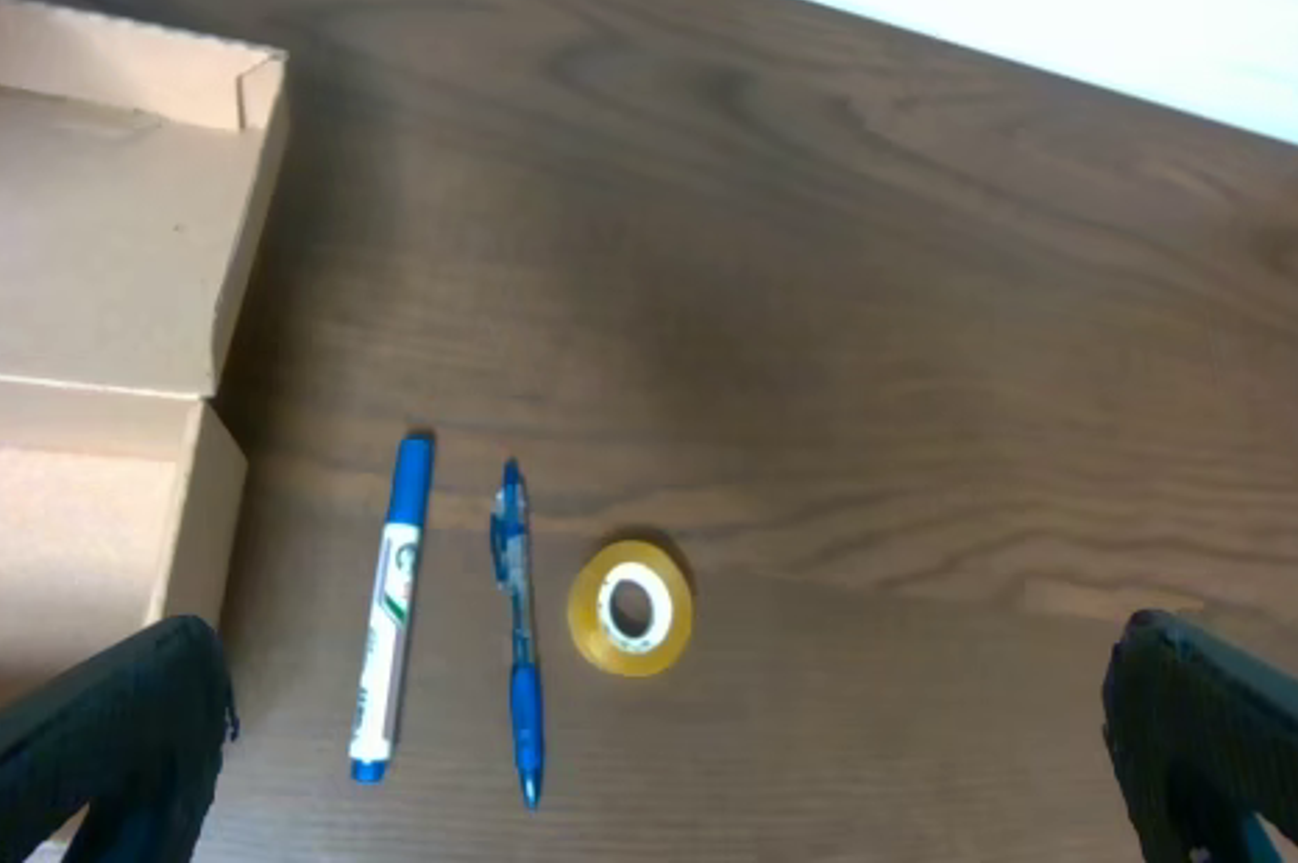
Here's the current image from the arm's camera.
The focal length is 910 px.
In reality, the yellow tape roll is 55 mm wide.
The distance separating the yellow tape roll near (628, 650) and the marker near (399, 555) is roughly 106 mm.
